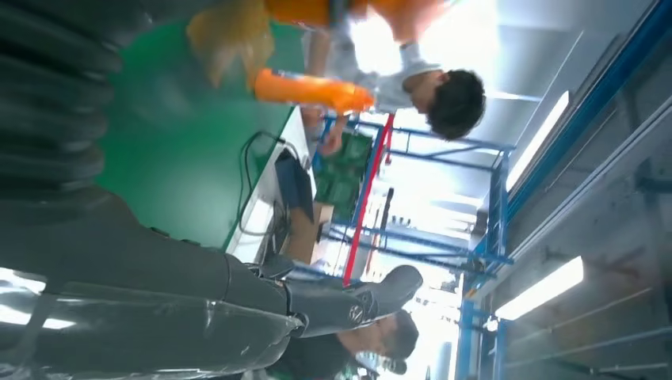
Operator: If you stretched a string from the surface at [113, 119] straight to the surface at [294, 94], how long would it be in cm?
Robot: Roughly 41.8 cm.
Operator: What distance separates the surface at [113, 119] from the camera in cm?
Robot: Roughly 45.6 cm.
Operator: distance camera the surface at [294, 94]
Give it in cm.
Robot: Roughly 79.6 cm.
